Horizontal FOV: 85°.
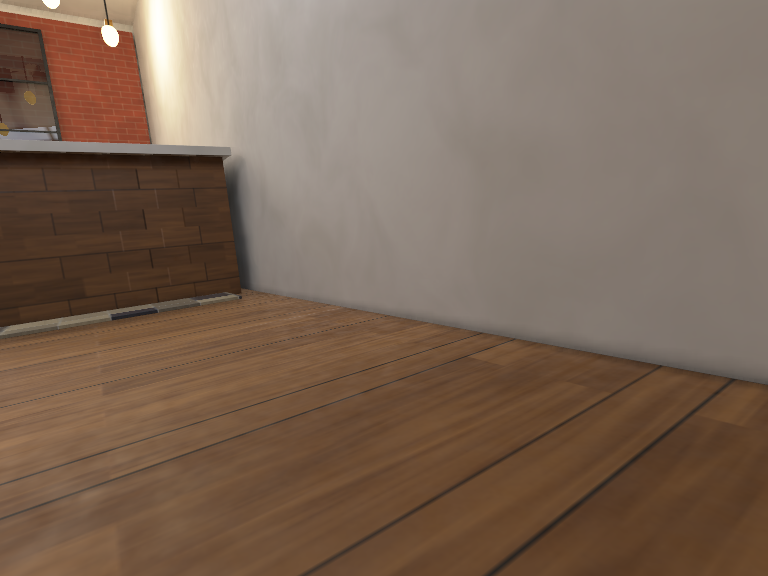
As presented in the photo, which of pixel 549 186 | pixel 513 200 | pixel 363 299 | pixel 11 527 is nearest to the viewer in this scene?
pixel 11 527

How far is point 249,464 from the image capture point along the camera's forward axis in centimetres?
63.4

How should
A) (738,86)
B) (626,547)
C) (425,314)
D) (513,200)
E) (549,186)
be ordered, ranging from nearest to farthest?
1. (626,547)
2. (738,86)
3. (549,186)
4. (513,200)
5. (425,314)

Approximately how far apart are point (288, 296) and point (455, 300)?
139.5 cm

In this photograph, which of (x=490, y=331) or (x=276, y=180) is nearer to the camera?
(x=490, y=331)

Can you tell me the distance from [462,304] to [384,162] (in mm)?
601

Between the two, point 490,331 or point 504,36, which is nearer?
point 504,36

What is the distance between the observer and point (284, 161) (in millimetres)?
2230

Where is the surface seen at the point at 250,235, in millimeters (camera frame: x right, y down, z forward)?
(-915, -360, 2874)

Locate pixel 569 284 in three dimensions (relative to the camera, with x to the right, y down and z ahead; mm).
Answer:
(444, -8, 1004)

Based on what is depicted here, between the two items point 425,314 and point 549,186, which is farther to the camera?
point 425,314

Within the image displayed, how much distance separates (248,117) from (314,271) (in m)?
1.147

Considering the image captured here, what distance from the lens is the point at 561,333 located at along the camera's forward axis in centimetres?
104.1

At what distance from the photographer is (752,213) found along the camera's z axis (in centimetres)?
71.0

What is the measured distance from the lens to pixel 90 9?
195.84 inches

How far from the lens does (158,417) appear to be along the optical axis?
33.44 inches

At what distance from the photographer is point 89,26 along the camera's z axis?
16.720ft

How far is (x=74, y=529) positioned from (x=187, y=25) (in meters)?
3.880

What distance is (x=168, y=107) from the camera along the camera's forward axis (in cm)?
440.3

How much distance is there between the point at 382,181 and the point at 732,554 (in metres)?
1.364

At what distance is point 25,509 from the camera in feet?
1.880

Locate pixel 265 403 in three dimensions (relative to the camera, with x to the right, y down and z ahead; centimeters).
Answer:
(-24.5, 23.9, 86.9)

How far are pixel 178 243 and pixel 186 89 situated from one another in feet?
5.994
